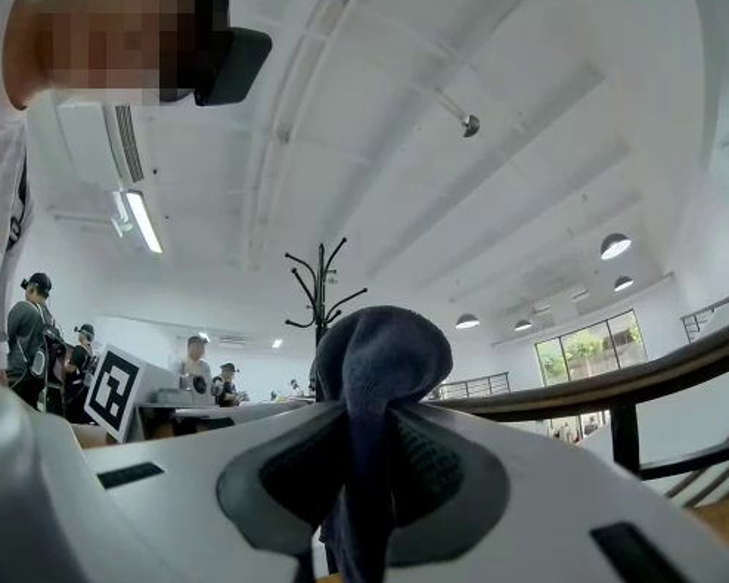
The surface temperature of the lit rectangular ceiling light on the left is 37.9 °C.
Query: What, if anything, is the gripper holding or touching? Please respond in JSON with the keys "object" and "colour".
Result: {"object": "cloth", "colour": "dark blue"}
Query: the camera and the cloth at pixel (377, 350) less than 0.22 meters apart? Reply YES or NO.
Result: YES
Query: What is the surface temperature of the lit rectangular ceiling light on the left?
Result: 37.9 °C
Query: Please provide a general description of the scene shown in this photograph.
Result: The photograph shows a bright, spacious indoor area with white walls, a white beamed ceiling and several hanging lamps. A gripper is in the foreground, while several people, some wearing headgear, are near tables on the left. A window with greenery beyond it is visible on the right.
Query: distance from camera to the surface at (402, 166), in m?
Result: 3.27
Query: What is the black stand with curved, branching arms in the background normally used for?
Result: Hanging coats and hats
